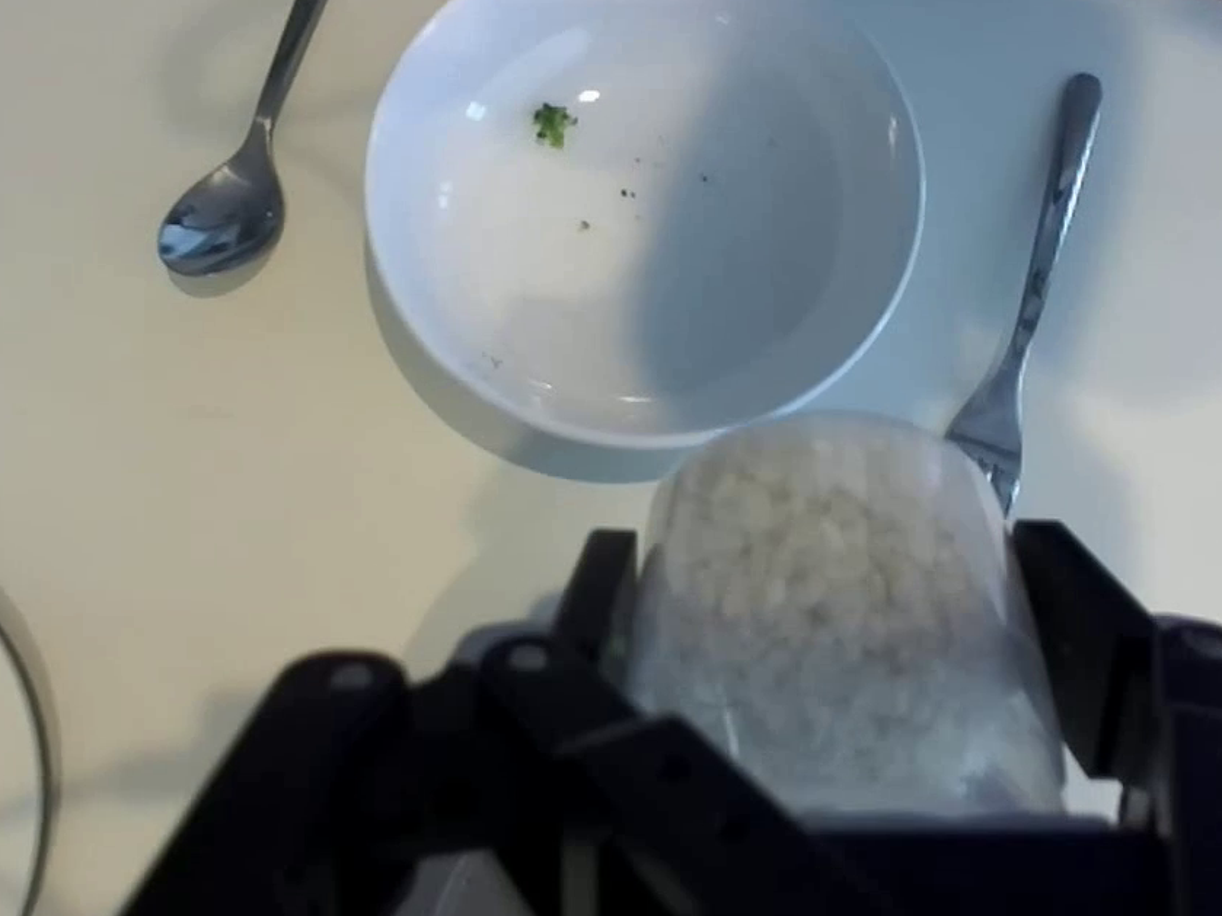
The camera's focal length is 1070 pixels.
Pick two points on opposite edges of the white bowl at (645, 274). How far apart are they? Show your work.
True size ~ 17.8 cm
Edges: (366, 192), (922, 192)
Apparent size = 922 - 366 = 556 px
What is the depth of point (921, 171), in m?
0.338
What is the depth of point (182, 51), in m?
0.413
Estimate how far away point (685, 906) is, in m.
0.080
